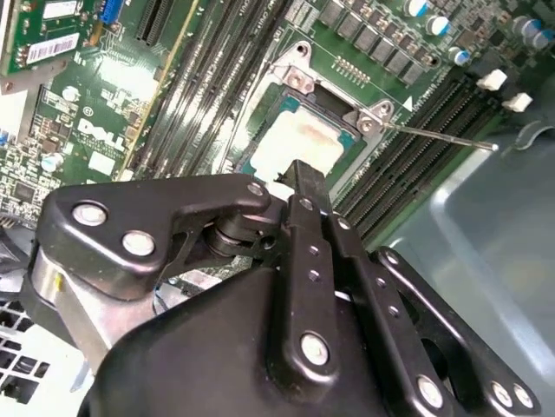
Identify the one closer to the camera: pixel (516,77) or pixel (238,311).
pixel (238,311)
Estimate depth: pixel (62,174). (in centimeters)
20.9 cm
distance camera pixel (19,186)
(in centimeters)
21.2 cm
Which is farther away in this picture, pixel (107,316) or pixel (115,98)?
pixel (115,98)
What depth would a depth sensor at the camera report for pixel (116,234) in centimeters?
6.8 cm
